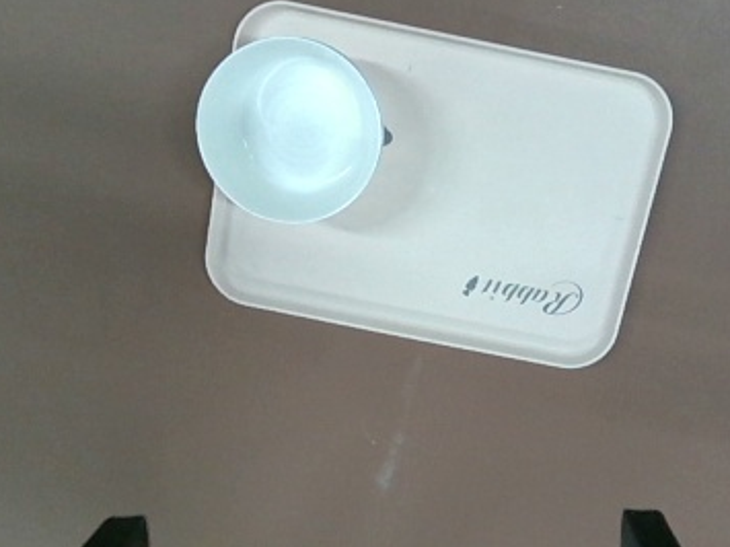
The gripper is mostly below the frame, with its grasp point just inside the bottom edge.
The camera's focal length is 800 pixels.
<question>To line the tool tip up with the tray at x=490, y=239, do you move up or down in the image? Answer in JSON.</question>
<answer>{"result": "up"}</answer>
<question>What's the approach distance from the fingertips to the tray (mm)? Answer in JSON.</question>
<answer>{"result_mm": 416}</answer>
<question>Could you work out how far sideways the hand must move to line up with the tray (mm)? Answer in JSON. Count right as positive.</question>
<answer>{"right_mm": 46}</answer>
